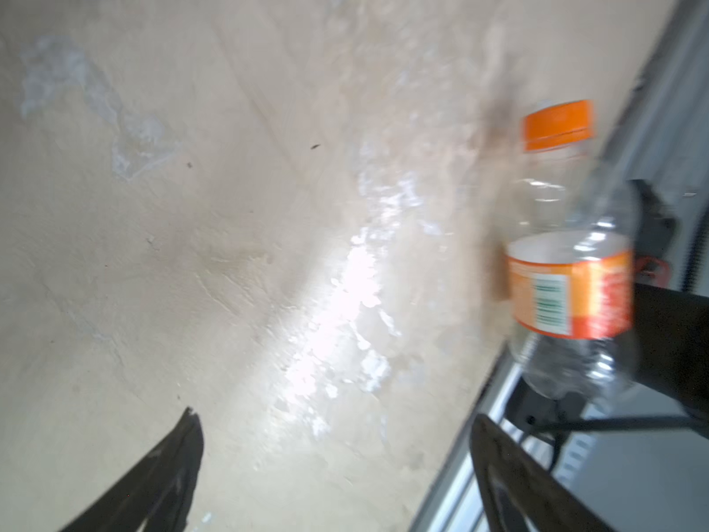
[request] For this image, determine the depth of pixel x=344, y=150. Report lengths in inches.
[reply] Close to 6.2 inches.
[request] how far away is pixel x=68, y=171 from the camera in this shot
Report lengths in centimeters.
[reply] That's 11.7 centimeters.
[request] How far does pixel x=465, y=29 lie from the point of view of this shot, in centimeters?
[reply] Its depth is about 17.1 centimeters.
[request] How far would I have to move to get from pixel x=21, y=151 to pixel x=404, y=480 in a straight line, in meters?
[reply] They're about 0.271 meters apart.
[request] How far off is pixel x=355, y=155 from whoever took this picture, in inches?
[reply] About 6.3 inches.
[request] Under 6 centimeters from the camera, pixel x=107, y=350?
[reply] No.
